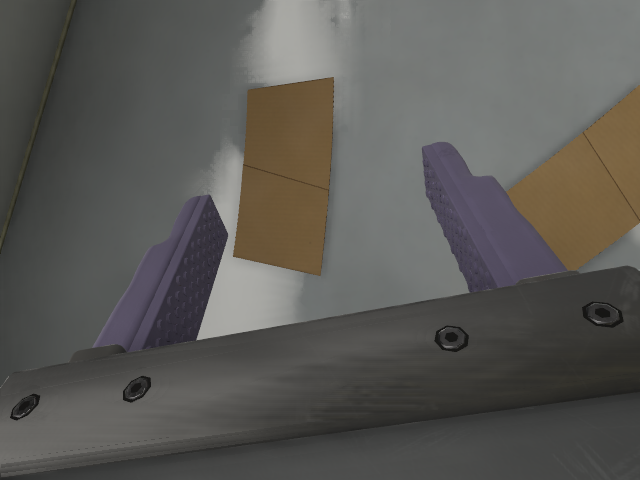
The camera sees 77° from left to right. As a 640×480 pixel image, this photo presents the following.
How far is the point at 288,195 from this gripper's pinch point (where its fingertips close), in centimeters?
10.7

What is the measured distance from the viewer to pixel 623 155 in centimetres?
23.0

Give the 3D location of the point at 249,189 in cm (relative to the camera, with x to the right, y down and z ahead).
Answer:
(-4.6, -3.3, 26.1)

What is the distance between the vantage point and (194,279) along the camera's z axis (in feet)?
0.409

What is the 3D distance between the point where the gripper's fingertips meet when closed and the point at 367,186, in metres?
0.107

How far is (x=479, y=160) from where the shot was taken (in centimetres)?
24.4

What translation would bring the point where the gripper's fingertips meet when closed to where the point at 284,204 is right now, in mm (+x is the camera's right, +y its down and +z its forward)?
(-22, -5, 105)

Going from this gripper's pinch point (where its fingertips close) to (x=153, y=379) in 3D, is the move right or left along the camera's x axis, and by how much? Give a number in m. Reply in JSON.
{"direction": "left", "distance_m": 0.027}

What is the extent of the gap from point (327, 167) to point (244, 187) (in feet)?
0.183

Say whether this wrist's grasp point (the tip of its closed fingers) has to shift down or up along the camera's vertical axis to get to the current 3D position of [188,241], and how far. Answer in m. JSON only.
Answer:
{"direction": "down", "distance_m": 0.018}

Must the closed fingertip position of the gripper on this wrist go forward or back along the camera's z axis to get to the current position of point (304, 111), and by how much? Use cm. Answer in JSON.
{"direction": "forward", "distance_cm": 10.9}

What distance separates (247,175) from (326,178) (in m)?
0.052

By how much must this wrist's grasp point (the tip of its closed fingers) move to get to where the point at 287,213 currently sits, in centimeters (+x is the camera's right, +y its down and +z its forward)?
(-2.0, 0.1, 10.4)

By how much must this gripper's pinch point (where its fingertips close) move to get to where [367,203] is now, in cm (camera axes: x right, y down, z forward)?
(3.0, -0.5, 10.0)

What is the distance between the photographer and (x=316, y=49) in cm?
26.7

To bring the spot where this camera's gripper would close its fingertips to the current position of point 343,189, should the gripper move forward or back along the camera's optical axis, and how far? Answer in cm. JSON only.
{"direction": "forward", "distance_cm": 10.3}

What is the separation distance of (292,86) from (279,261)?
0.380ft

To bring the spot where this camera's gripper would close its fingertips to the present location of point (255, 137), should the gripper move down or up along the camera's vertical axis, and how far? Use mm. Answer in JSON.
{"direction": "up", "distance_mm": 50}

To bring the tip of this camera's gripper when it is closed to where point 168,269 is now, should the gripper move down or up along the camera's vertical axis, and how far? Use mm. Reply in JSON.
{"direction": "down", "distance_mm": 26}

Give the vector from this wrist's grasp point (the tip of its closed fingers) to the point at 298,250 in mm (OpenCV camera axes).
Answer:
(-13, 24, 101)
